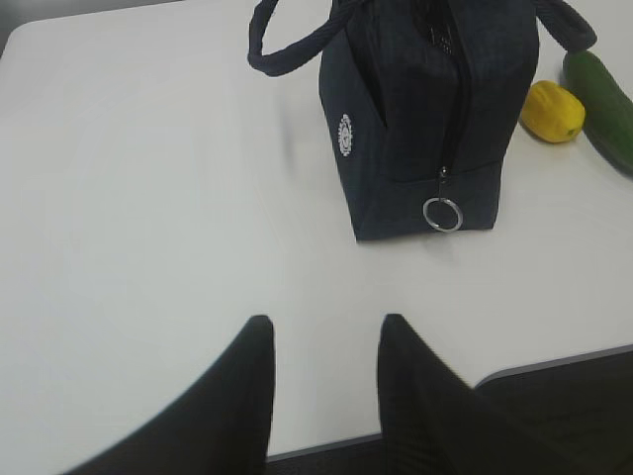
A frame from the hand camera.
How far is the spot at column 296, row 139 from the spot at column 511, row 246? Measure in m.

0.227 metres

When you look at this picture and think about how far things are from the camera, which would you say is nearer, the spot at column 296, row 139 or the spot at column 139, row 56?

the spot at column 296, row 139

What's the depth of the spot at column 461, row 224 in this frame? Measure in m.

0.380 metres

